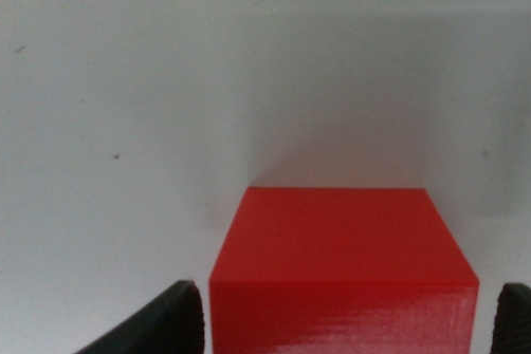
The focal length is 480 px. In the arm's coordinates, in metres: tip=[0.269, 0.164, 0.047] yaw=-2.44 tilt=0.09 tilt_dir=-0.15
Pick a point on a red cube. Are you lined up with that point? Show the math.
Red cube: at (344, 277)
Spot straight below the gripper: (350, 316)
Offset right in the image: about -0.002 m
Offset up in the image: about 0.020 m
Image right, in the arm's axes = (cos(yaw), sin(yaw)) = (cos(-2.44), sin(-2.44)) = (-0.764, -0.645)
Image up, in the arm's axes = (-sin(yaw), cos(yaw)) = (0.645, -0.764)
Move = offset right * image right + offset up * image up = -0.002 * (-0.764, -0.645) + 0.020 * (0.645, -0.764) = (0.014, -0.014) m
New position = tip + move = (0.269, 0.164) + (0.014, -0.014) = (0.283, 0.150) m
Length of the move = sqrt(0.014^2 + (-0.014)^2) = 0.01980 m
Lined up (within 0.02 m)? 0.01980 < 0.02, so yes
